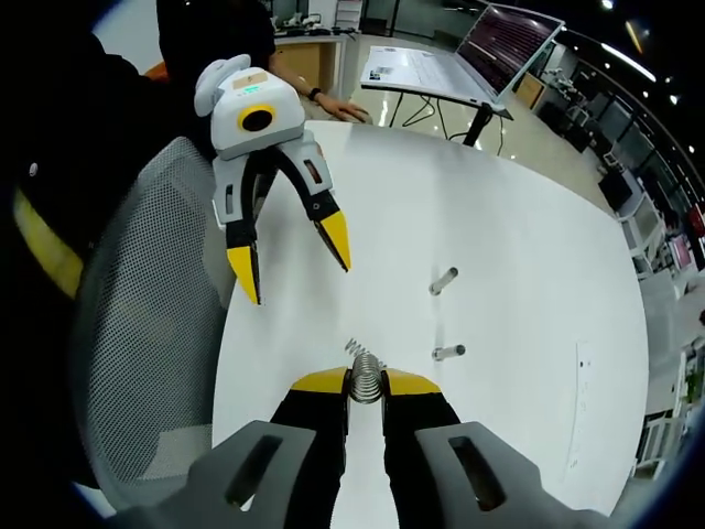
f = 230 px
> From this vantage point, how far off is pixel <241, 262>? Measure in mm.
167 mm
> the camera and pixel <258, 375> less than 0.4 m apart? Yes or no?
yes
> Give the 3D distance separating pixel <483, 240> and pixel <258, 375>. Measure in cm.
37.3 cm
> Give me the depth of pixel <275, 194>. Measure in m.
0.342 m
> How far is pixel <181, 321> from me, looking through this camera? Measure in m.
0.211 m
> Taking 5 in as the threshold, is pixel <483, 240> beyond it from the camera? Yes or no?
yes
